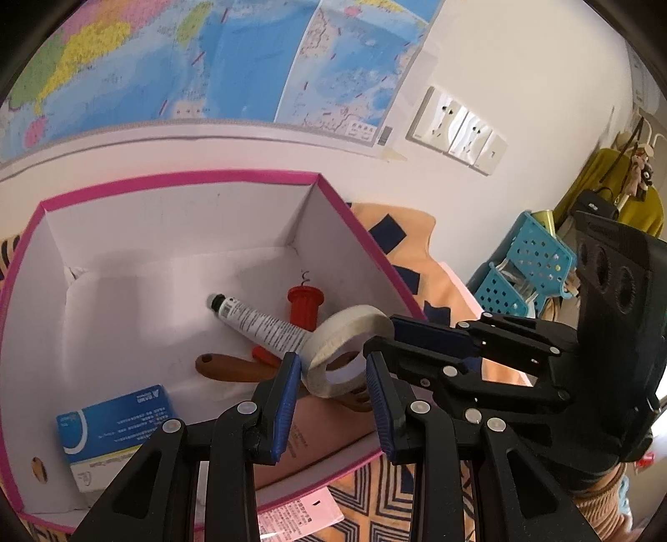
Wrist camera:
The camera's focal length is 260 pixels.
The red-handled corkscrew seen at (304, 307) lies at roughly 24.0 cm from the camera.
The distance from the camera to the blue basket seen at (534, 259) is 61.1 cm.
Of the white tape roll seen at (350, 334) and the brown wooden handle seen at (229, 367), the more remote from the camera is the brown wooden handle.
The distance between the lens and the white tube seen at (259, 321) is 21.1 cm.
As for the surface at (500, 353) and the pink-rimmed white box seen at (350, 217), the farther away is the pink-rimmed white box seen at (350, 217).
